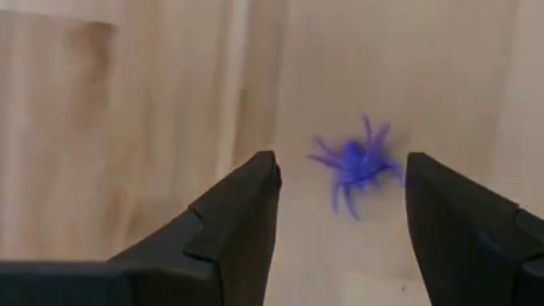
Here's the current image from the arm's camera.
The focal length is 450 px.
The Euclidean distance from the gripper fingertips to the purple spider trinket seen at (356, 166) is 4.4 centimeters.
